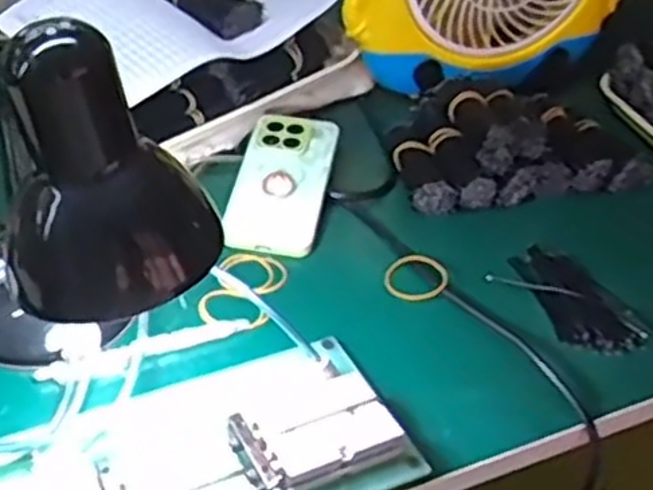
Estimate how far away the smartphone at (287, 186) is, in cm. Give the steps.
Edge pixels: (293, 115), (260, 253)
Actual span across the view ≈ 11.6 cm
Apparent span = √((293 − 260)² + (253 − 115)²) = 142 px
Focal length ≈ 880 px
Distance = focal length × actual span ÷ apparent span = 880 × 11.6 ÷ 142 = 71.9 cm
